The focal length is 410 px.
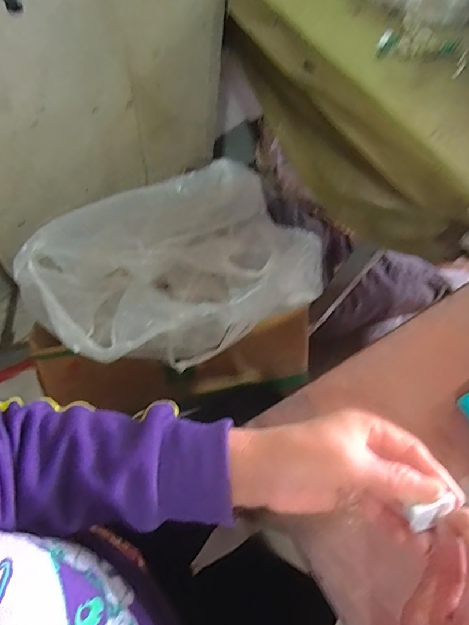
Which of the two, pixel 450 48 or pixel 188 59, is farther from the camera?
pixel 188 59

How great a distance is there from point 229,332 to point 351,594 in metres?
0.320

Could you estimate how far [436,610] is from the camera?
0.239 meters

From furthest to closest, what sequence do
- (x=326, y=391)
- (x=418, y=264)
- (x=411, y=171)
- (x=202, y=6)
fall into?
1. (x=418, y=264)
2. (x=202, y=6)
3. (x=411, y=171)
4. (x=326, y=391)

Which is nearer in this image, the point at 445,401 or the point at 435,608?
the point at 435,608

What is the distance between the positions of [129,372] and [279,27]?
0.512m

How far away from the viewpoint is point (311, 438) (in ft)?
0.929

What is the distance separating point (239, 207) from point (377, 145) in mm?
217

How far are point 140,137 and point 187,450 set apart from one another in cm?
56.5

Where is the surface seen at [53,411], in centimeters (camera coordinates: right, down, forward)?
(-14.5, 7.8, 32.0)

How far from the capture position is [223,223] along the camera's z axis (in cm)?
60.9

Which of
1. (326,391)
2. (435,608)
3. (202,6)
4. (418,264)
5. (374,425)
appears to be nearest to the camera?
(435,608)

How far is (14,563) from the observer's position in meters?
0.211

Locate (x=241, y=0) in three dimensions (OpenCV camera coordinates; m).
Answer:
(0.007, -0.433, 0.554)

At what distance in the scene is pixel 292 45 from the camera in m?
0.513

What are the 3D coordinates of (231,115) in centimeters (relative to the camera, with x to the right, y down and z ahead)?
(-1.1, -55.0, 112.1)

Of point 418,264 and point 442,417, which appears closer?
point 442,417

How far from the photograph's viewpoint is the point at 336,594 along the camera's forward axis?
1.006 feet

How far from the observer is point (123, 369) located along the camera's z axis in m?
0.607

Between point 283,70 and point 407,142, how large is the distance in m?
0.203

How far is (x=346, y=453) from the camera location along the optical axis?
275mm

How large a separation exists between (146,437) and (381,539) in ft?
0.610

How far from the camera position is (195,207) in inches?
22.00
